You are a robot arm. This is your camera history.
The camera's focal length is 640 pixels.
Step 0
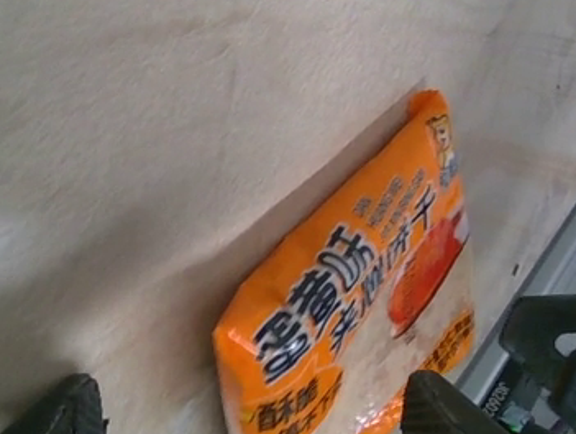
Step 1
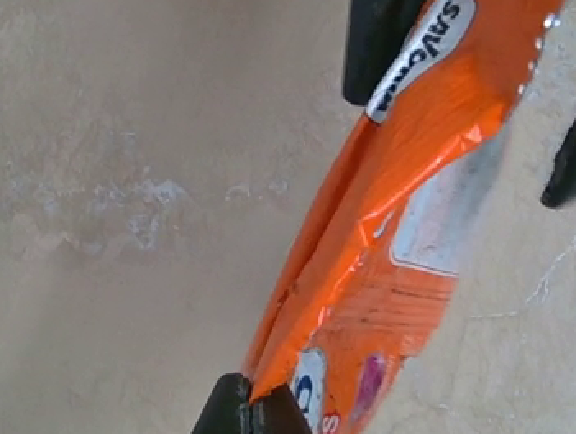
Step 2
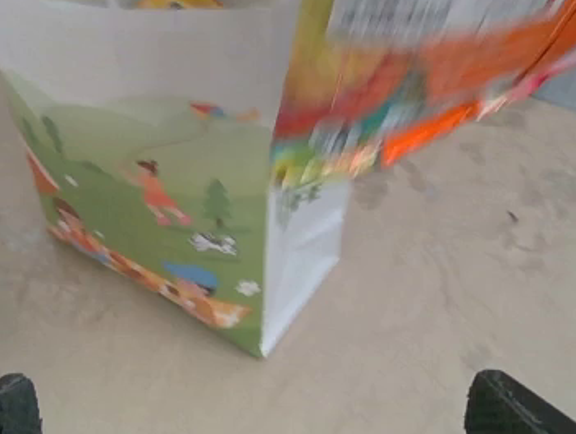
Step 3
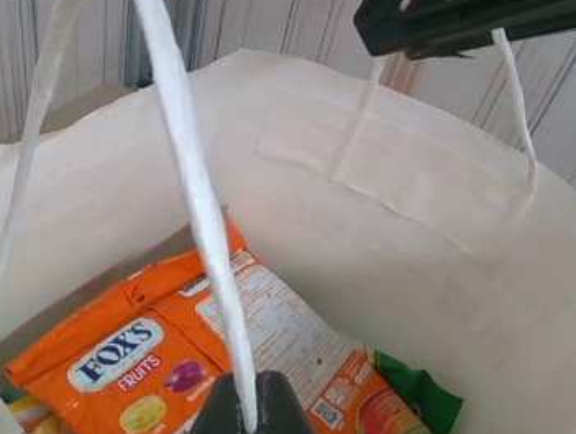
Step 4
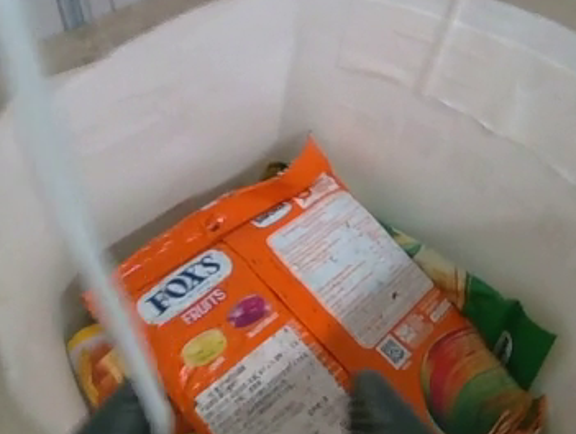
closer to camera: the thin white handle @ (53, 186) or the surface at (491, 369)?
the thin white handle @ (53, 186)
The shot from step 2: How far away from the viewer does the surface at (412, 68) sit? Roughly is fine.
125mm
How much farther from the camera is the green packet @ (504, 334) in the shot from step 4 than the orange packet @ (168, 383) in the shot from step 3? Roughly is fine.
61mm
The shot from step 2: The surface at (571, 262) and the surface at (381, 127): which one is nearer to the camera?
the surface at (381, 127)
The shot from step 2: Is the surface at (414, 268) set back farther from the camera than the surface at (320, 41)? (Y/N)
Y
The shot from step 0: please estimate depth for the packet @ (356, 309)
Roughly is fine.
129mm
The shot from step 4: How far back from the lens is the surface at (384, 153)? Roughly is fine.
302mm
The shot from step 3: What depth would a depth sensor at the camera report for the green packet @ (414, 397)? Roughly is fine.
308mm
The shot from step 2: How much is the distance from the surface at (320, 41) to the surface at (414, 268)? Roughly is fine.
413mm
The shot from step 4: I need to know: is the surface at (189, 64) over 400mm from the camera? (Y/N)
N
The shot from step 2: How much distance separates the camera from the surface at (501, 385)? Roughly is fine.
85mm
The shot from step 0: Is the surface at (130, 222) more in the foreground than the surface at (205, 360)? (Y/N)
Y
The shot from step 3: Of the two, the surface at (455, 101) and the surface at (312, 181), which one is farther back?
the surface at (455, 101)
